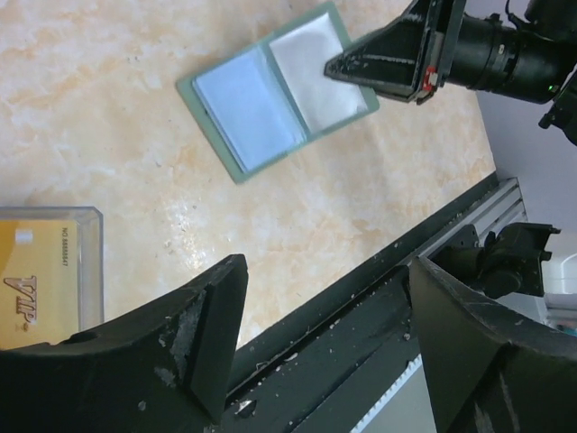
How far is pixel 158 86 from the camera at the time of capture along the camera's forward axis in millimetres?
341

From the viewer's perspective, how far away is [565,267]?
1.315 feet

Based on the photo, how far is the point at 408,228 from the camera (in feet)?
1.720

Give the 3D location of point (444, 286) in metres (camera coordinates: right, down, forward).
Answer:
(0.044, 0.020, 0.107)

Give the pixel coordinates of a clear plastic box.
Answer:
(91, 226)

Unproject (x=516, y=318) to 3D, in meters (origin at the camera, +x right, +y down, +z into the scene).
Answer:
(0.052, 0.023, 0.084)

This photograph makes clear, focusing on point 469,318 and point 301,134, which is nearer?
point 469,318

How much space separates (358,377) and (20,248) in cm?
34.6

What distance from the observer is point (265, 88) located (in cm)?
36.7

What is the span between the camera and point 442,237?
22.22 inches

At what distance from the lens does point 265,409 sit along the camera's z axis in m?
0.370

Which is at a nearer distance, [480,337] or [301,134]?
[480,337]

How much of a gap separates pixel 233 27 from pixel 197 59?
56 millimetres

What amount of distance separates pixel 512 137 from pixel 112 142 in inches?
27.64

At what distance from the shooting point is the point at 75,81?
12.02 inches

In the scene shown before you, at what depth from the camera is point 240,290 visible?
143 mm

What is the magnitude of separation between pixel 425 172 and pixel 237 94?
32.1cm

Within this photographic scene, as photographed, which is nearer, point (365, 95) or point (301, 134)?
point (365, 95)
